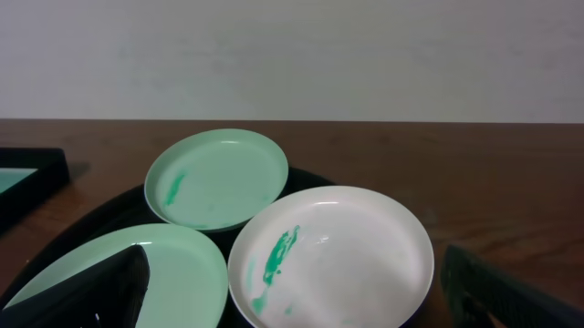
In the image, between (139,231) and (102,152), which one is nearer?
(139,231)

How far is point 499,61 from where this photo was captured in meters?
0.516

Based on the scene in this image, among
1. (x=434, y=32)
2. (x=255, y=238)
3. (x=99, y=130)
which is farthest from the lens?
(x=99, y=130)

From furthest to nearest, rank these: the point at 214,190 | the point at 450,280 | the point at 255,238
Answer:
the point at 214,190, the point at 255,238, the point at 450,280

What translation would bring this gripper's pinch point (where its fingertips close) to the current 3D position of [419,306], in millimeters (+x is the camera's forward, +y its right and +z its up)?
(113, 92, -67)

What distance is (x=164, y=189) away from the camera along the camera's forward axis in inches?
15.12

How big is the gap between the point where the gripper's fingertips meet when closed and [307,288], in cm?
18.6

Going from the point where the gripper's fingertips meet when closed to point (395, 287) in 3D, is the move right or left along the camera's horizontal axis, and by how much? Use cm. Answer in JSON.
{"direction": "right", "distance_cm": 9.1}

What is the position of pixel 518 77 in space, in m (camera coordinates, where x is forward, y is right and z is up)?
(0.525, 0.411, 0.152)

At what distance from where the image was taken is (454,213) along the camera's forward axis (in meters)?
0.354

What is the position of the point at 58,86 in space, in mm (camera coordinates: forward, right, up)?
(642, -505, 168)

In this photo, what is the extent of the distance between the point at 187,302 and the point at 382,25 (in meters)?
0.505

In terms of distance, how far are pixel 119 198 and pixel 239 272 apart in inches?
8.38

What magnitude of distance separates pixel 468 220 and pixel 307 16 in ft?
1.335

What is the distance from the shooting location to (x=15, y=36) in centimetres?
59.8

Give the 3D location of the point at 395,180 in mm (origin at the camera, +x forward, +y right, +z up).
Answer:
(419, 151, -26)

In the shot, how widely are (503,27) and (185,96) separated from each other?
1.950ft

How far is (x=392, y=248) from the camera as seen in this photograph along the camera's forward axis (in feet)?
0.924

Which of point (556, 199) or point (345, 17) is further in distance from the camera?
point (345, 17)

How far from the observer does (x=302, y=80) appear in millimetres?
573

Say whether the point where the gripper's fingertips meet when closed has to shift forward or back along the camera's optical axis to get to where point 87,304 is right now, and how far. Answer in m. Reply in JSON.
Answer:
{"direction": "back", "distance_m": 0.026}

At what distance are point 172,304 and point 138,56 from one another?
0.510 metres

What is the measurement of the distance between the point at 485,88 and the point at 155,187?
1.912 feet

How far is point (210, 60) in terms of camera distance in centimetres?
57.5

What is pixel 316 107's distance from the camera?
0.597 metres

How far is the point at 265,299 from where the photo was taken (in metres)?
0.258
